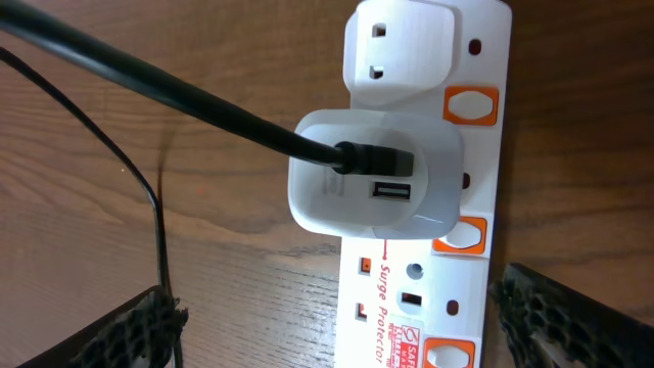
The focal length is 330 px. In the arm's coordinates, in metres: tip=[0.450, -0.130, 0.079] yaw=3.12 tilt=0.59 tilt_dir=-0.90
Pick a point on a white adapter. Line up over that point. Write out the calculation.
White adapter: at (362, 205)
Spot straight below the gripper: (378, 260)
Error right in the image ≈ 0.002 m
Error up in the image ≈ 0.027 m
Image right, in the arm's axes = (cos(yaw), sin(yaw)) = (cos(3.12), sin(3.12)) = (-1.000, 0.022)
Image up, in the arm's axes = (-sin(yaw), cos(yaw)) = (-0.022, -1.000)
Move = error right × image right + error up × image up = 0.002 × (-1.000, 0.022) + 0.027 × (-0.022, -1.000) = (-0.003, -0.027) m
Target = tip + move = (0.450, -0.130) + (-0.003, -0.027) = (0.447, -0.157) m
Length of the move = √((-0.003)² + (-0.027)²) = 0.027 m
Lined up before the move (within 0.02 m)? 0.027 ≥ 0.02, so no
